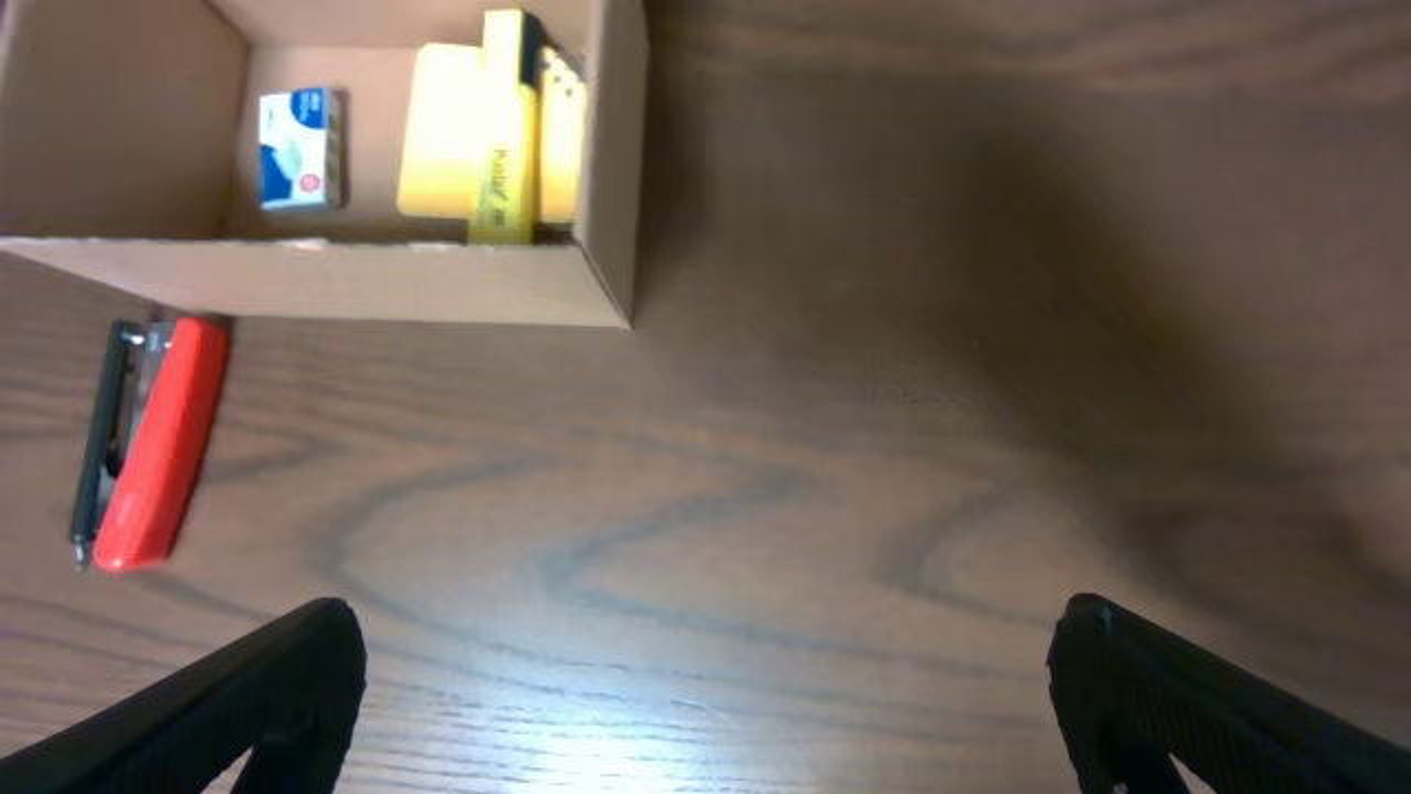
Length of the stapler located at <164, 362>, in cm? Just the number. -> 9.9
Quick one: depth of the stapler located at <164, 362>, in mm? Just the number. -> 287
